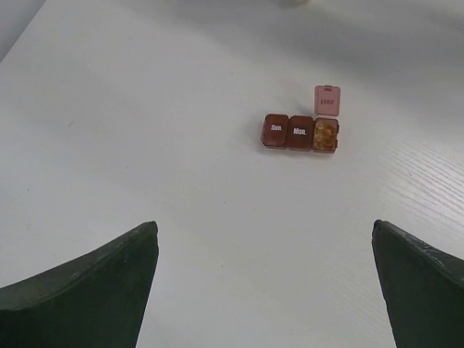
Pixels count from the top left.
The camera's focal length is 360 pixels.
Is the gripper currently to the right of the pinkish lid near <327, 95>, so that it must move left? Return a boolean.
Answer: False
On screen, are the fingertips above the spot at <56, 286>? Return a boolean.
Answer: True
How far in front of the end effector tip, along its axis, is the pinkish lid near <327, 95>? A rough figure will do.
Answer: About 24 cm
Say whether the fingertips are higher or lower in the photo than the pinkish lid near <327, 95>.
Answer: Lower
